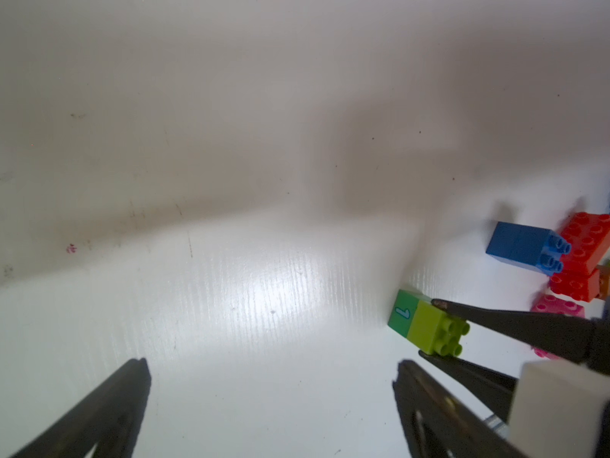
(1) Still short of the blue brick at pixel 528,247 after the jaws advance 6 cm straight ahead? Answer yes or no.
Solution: yes
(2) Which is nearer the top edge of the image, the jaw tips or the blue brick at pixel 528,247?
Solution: the blue brick at pixel 528,247
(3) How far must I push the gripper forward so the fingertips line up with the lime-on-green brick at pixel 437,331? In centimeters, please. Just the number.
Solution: 7.3
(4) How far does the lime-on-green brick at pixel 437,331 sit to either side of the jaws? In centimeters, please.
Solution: right 12.2
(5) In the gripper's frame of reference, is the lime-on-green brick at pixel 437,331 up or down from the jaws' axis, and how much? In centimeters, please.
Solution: down 6.0
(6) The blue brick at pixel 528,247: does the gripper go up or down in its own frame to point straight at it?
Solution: down
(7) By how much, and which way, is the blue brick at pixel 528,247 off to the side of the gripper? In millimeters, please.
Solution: right 224
